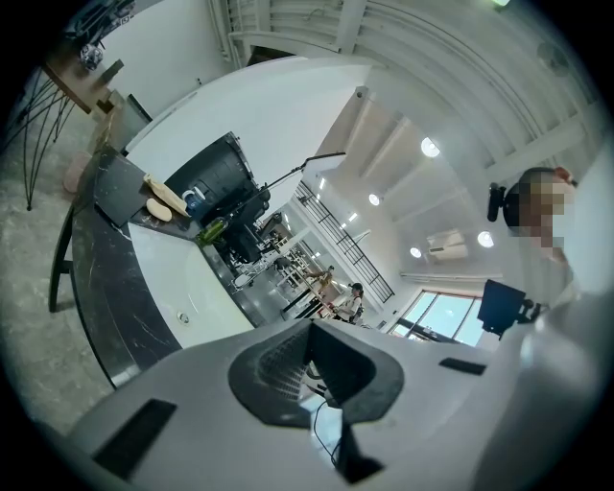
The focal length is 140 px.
Q1. How far is point (183, 214) to point (306, 151), in cm? Just the number.
A1. 324

Q2. From where the camera sits, does point (424, 202) lie nearer than point (329, 181)?
A2. Yes.

Q3. Could you estimate how far point (398, 305) is from the camera, in cm? Just the number.
A3. 589

Q4. does point (306, 151) sit further than 100 centimeters away from the lens
A4. Yes.

Q5. From the camera, how far is point (183, 214), in cm? Just the number.
A5. 48

Q6. what's the real distance point (329, 181) to point (398, 305)
Answer in cm. Just the number.
A6. 710

